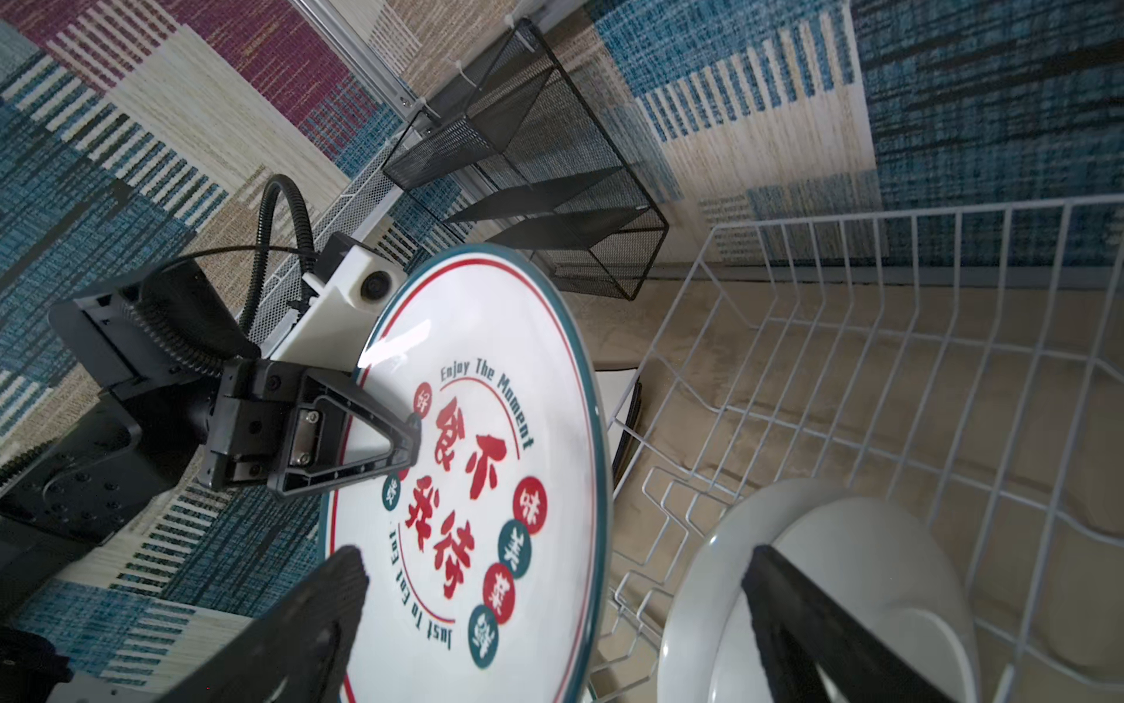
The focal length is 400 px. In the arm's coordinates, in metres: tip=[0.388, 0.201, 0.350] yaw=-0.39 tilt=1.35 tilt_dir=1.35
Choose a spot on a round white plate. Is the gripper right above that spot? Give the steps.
Round white plate: at (477, 533)
Spot straight below the gripper: (593, 594)
Error right in the picture ≈ -0.059 m
Error up in the picture ≈ 0.035 m
Picture right, in the arm's axes = (cos(yaw), sin(yaw)) = (cos(-0.39), sin(-0.39)) = (0.925, -0.380)
Picture up, in the arm's axes = (-sin(yaw), cos(yaw)) = (0.380, 0.925)
Move = error right * picture right + error up * picture up = -0.059 * (0.925, -0.380) + 0.035 * (0.380, 0.925) = (-0.041, 0.055) m
New position = tip + move = (0.388, 0.201) + (-0.041, 0.055) = (0.347, 0.256) m
Distance to move = sqrt((-0.041)^2 + 0.055^2) = 0.069 m
Lined up (within 0.02 m)? 0.069 >= 0.02, so no
